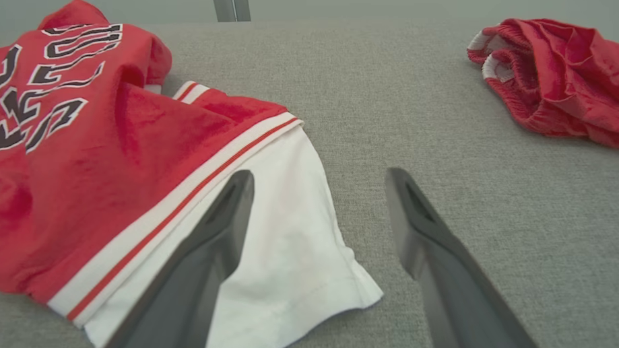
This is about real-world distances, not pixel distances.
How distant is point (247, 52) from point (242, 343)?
0.862ft

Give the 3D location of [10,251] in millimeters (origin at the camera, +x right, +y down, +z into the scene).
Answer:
(-133, 35, 145)

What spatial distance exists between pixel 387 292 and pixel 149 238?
118 mm

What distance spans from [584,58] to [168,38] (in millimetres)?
376

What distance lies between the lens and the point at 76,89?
190mm

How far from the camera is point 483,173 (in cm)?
20.7

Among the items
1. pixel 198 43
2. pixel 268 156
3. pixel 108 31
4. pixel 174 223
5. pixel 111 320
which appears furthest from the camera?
pixel 198 43

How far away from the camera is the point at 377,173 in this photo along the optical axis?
0.678 feet

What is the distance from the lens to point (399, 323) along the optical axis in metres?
0.151

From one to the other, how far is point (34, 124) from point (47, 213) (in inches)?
3.00

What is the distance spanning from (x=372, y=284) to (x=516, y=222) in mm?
92

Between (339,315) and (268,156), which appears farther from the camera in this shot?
(268,156)

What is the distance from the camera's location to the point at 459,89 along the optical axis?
27.3 cm

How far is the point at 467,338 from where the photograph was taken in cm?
6.5

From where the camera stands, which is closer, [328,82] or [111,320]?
[111,320]

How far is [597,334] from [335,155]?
0.509 ft

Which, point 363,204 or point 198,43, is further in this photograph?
point 198,43

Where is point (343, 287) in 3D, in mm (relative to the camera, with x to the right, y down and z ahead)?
(15, 49, 148)

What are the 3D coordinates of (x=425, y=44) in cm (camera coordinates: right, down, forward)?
(12.1, -13.6, 34.0)

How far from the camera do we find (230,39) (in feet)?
1.158

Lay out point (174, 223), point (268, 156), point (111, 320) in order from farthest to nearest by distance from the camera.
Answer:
point (268, 156) → point (174, 223) → point (111, 320)

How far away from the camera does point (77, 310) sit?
0.146 metres

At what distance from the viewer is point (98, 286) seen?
0.150 metres
